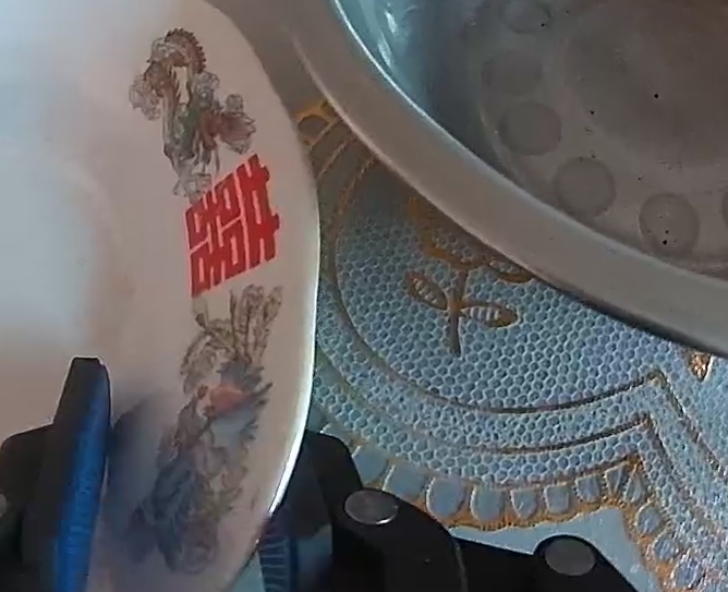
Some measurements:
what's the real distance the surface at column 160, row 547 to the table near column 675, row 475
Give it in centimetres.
approx 9.5 cm
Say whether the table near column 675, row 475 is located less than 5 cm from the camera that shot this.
No.
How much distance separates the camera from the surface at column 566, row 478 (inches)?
4.8 in from the camera.
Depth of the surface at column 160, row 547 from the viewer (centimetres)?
9.2 cm, roughly.
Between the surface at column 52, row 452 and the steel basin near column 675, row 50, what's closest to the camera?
Pretty sure it's the surface at column 52, row 452.
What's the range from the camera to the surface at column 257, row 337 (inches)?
It's 4.0 in away.
